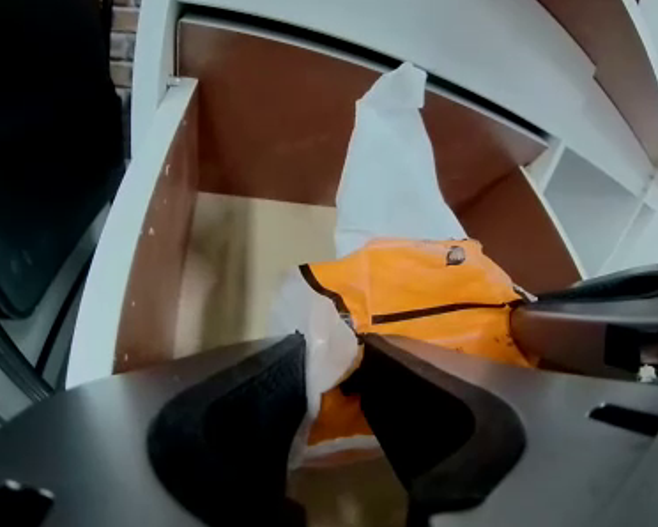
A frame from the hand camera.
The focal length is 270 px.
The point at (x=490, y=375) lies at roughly 7 centimetres from the camera.
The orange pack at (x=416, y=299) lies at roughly 12 centimetres from the camera.
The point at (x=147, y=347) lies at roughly 9 centimetres from the camera.
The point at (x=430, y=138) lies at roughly 17 centimetres from the camera.
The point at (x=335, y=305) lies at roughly 11 centimetres from the camera.
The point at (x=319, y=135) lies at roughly 15 centimetres from the camera.
